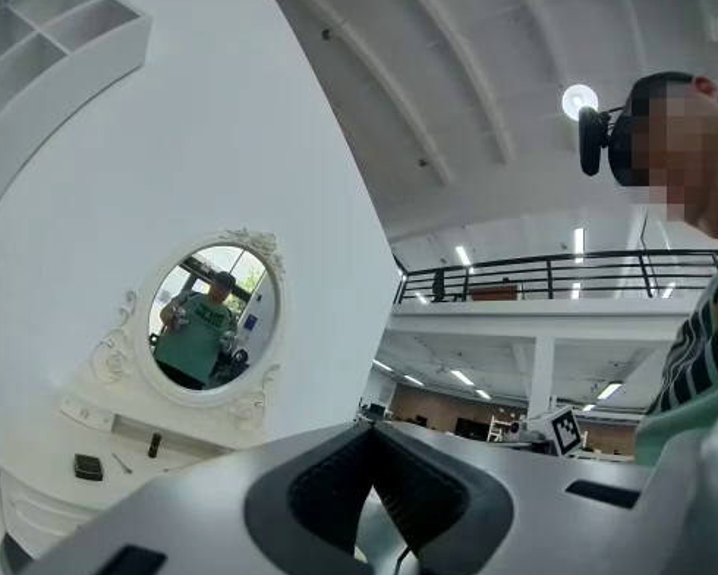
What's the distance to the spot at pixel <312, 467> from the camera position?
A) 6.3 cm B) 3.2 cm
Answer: A)
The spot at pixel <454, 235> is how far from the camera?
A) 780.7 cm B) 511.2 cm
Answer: B)
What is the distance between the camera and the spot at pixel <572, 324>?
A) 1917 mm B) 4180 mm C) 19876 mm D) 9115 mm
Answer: A)
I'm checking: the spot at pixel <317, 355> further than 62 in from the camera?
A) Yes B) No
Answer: B)
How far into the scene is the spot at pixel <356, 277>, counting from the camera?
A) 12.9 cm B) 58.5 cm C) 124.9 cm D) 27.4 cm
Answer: C)
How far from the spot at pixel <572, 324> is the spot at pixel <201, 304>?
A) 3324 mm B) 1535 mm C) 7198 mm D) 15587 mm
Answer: A)
